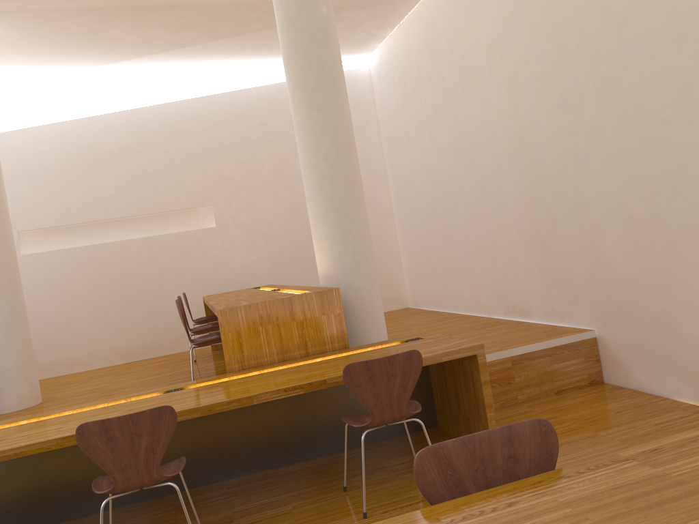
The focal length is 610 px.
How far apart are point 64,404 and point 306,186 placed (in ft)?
8.52

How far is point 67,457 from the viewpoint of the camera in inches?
130

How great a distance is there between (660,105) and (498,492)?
2828 mm

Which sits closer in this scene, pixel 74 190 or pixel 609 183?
pixel 609 183

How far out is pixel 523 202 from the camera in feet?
15.9

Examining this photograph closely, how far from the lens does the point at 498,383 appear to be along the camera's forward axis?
158 inches

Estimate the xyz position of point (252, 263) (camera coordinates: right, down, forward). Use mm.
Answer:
(-1160, 20, 7271)

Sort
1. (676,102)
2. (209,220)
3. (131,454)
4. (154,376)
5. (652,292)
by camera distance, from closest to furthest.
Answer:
(131,454) < (676,102) < (652,292) < (154,376) < (209,220)

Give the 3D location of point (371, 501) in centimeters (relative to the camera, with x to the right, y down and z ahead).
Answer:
(10, 114, 289)

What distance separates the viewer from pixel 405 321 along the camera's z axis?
21.0ft

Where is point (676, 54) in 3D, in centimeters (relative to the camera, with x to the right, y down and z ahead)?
(174, -111, 322)

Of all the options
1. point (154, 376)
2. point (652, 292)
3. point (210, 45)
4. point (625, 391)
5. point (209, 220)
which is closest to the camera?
point (652, 292)

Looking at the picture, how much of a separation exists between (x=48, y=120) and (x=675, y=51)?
6.30m

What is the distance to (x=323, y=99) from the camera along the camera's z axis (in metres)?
4.23

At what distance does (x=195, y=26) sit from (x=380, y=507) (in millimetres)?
4836

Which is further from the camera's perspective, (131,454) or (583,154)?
(583,154)

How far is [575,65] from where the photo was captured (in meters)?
4.00

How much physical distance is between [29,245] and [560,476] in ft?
22.5

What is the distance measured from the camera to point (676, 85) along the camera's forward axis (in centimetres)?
325

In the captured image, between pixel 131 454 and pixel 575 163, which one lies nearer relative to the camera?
pixel 131 454

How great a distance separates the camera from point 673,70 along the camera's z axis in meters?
3.25

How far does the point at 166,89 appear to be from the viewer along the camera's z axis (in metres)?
7.19

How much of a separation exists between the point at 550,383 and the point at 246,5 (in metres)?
4.18
